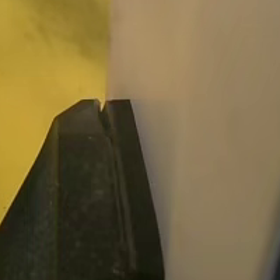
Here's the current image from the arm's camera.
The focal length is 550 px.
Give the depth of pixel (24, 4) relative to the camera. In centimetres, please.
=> 31.0
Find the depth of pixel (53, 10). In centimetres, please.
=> 32.2
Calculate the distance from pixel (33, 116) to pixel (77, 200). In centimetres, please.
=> 19.2
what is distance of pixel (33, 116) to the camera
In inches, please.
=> 9.9
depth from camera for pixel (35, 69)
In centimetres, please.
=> 27.6
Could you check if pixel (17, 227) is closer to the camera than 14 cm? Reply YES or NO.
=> YES
